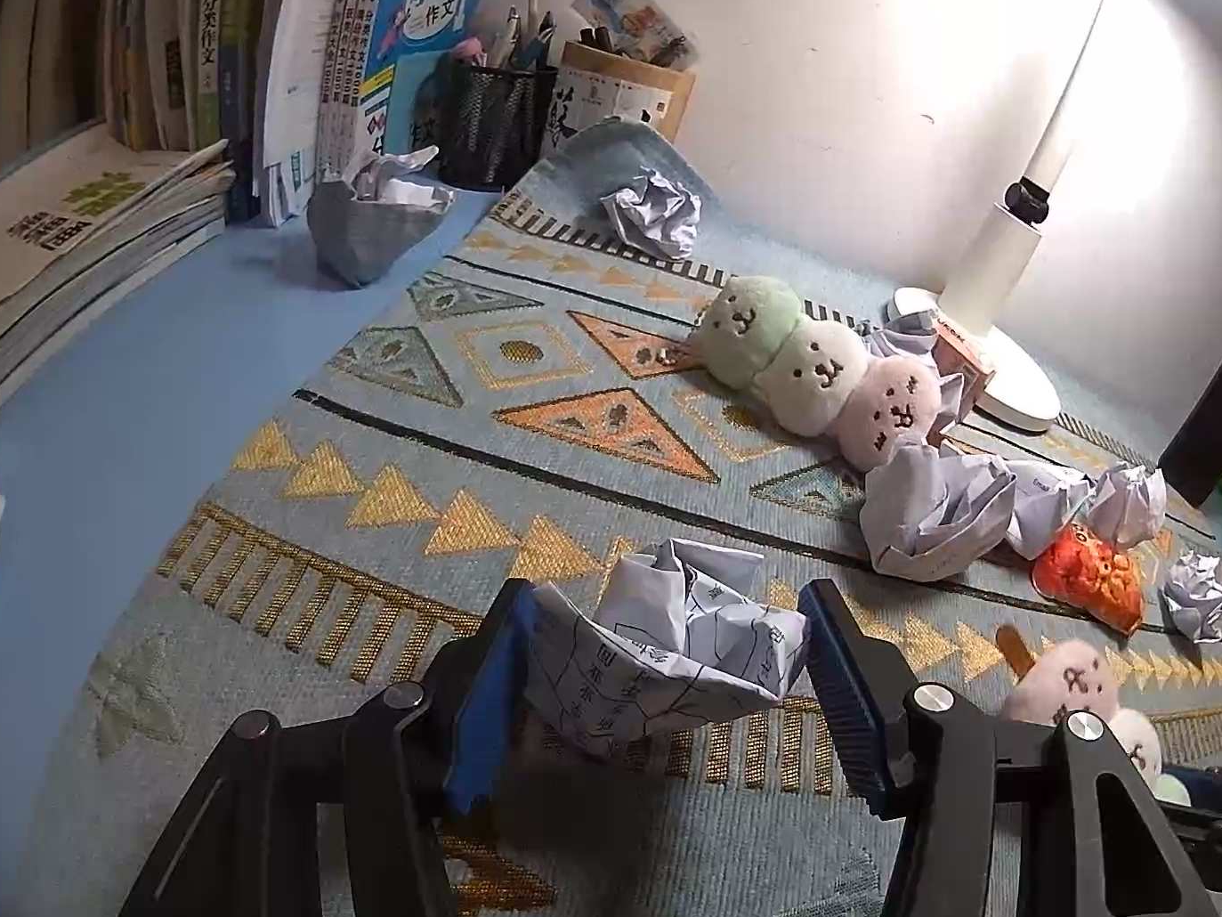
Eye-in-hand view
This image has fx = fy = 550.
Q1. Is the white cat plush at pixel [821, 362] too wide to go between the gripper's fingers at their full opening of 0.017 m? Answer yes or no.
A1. yes

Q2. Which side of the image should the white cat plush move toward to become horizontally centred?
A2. left

